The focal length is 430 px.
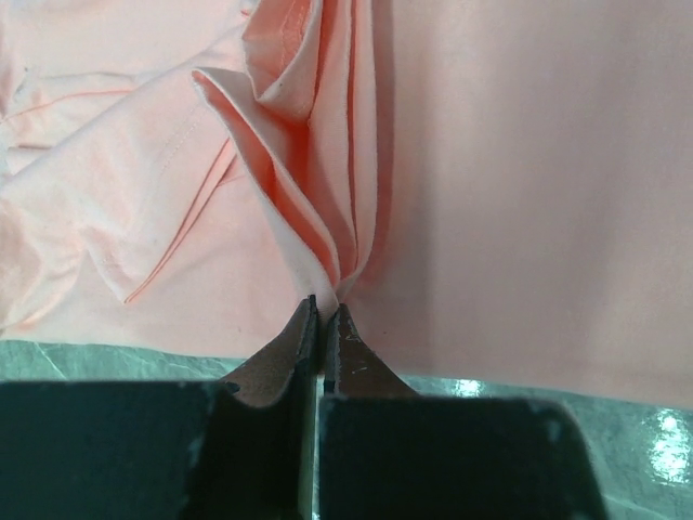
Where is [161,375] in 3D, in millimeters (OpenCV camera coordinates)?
(-110, 68, 253)

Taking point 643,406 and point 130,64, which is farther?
point 130,64

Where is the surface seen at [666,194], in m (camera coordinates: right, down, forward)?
(0.119, -0.025, 0.154)

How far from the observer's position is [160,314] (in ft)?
0.814

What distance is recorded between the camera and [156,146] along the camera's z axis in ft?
0.722

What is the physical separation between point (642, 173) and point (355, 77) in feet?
0.378

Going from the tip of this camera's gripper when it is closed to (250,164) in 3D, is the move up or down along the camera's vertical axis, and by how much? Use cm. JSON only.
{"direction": "up", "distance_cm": 5.2}

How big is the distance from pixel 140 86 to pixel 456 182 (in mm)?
174

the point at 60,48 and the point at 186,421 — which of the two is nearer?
the point at 186,421

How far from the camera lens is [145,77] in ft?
0.772

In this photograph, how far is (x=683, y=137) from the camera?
0.496 feet

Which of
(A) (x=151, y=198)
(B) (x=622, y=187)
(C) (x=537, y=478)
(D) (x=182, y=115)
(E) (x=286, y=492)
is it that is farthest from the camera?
(A) (x=151, y=198)

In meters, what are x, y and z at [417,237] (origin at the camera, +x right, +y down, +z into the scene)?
(0.032, -0.011, 0.189)

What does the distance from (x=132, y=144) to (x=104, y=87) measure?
5.6 cm

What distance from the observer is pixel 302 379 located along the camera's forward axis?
3.30 inches

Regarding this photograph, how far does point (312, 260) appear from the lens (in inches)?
5.66

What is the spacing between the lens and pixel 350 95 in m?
0.171

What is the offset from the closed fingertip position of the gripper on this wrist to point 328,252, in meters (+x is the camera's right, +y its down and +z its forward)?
(0.000, -0.021, 0.002)

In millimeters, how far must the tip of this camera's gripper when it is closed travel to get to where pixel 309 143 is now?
73

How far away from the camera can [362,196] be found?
173mm

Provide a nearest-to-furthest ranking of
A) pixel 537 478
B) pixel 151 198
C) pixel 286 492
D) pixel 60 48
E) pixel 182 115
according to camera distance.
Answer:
pixel 537 478 → pixel 286 492 → pixel 182 115 → pixel 151 198 → pixel 60 48

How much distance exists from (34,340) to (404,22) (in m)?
0.304

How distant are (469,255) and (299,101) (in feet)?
0.309

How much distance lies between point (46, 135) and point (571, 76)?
0.292m

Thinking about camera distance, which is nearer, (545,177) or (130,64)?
(545,177)

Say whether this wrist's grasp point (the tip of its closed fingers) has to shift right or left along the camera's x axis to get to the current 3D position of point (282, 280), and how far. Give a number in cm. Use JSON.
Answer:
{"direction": "left", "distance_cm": 2.6}

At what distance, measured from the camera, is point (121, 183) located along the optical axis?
0.234m
